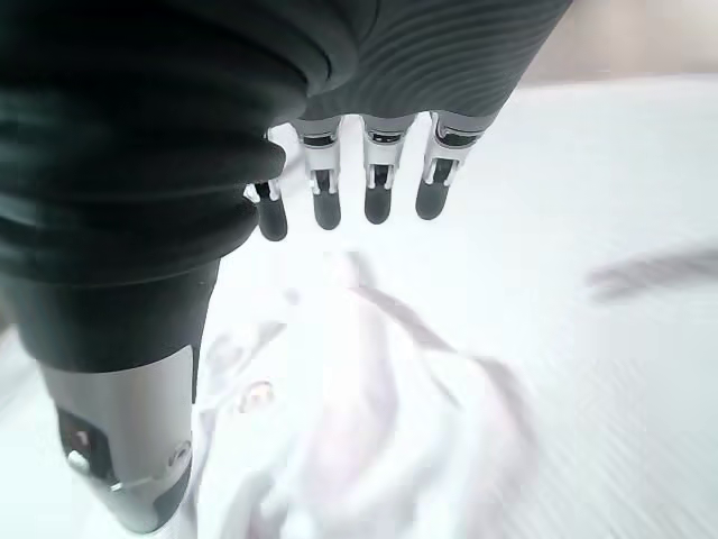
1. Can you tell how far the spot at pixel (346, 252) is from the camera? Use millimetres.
Measured from the camera, the spot at pixel (346, 252) is 421 mm away.
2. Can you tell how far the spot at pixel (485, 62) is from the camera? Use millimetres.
Measured from the camera, the spot at pixel (485, 62) is 78 mm away.
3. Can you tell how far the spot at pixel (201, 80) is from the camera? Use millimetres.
Measured from the camera, the spot at pixel (201, 80) is 47 mm away.
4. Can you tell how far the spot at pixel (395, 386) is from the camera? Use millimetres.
Measured from the camera, the spot at pixel (395, 386) is 287 mm away.
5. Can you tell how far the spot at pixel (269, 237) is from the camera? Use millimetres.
Measured from the camera, the spot at pixel (269, 237) is 181 mm away.
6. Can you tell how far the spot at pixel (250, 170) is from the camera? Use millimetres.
Measured from the camera, the spot at pixel (250, 170) is 60 mm away.
